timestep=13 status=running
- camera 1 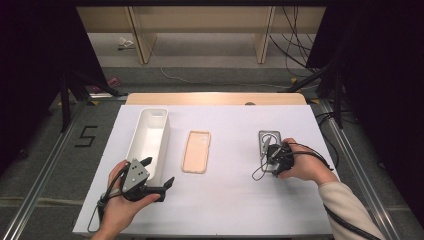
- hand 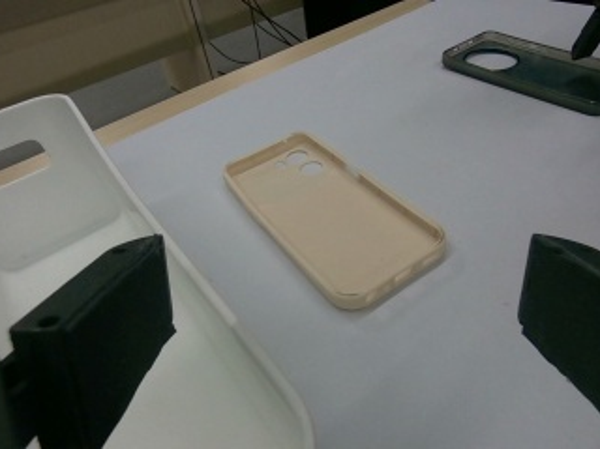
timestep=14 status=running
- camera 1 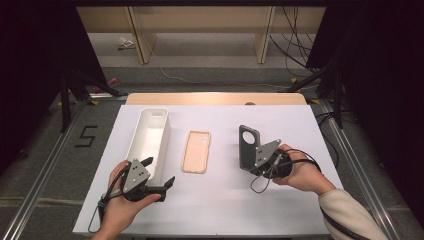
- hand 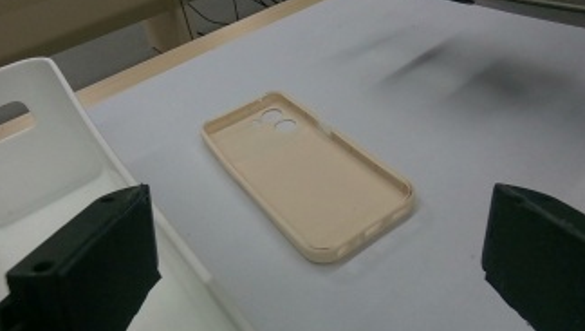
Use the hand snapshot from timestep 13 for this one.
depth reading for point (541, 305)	88 millimeters.
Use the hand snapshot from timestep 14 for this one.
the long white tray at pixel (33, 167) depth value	275 millimeters.
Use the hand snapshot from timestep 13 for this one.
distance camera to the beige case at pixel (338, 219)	270 millimeters.
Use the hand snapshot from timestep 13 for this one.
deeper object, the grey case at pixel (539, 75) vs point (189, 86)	Point (189, 86).
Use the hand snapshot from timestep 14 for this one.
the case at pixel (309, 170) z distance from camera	276 millimeters.
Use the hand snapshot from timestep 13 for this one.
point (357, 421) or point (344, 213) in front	Point (357, 421).
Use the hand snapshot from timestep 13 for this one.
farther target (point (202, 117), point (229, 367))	Point (202, 117).
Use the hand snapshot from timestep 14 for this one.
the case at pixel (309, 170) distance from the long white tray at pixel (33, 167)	196 millimeters.
